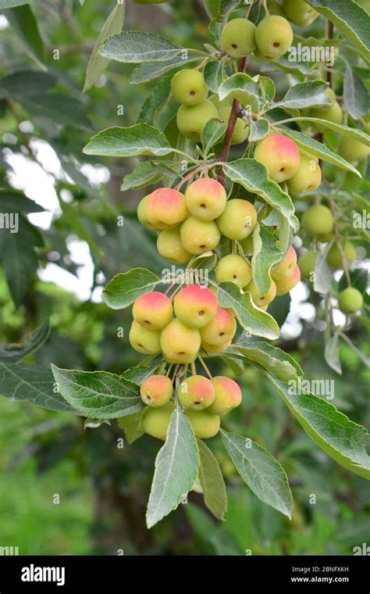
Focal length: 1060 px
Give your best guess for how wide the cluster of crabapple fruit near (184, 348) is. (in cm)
5.3 centimeters

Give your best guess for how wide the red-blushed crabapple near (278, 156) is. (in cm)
2.6 centimeters

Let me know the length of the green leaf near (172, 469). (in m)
0.060 meters

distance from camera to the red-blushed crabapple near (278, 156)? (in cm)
58.0 centimeters

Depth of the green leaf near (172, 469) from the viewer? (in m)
0.558 meters

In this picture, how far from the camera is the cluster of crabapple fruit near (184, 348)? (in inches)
22.4 inches

